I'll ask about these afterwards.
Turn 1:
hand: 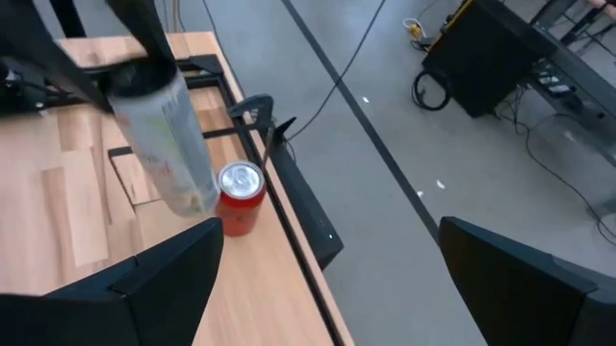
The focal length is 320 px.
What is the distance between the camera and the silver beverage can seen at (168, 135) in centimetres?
Roughly 23.4 cm.
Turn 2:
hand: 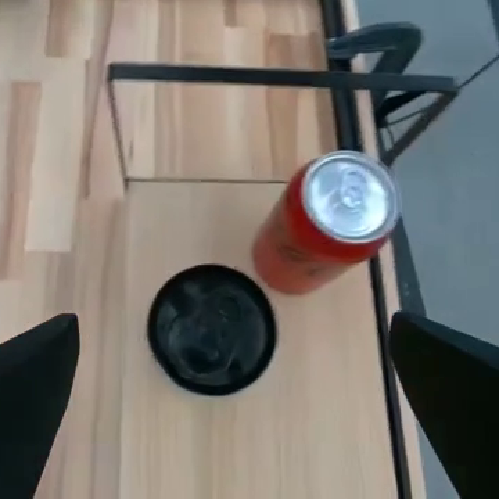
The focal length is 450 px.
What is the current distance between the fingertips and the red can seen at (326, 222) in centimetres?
15.0 cm in a straight line.
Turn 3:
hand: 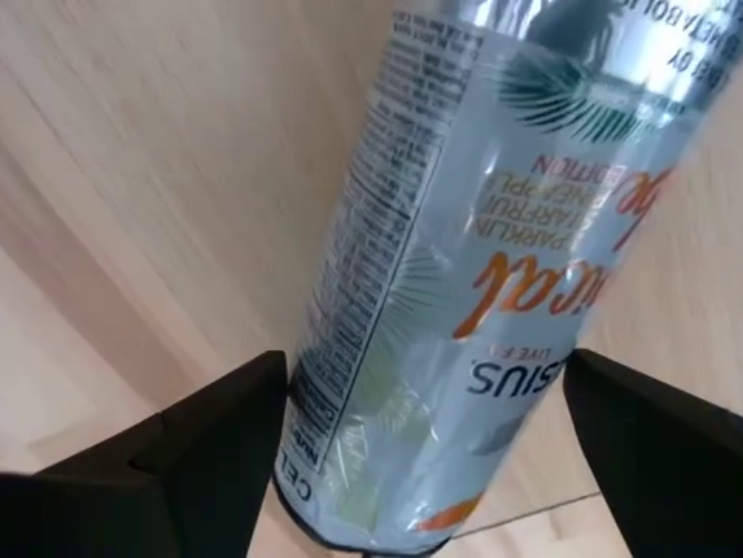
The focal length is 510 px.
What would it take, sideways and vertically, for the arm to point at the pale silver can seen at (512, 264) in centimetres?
1.0 cm to the right and 3.0 cm up.
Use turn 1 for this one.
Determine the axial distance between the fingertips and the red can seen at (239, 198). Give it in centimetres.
About 24.5 cm.
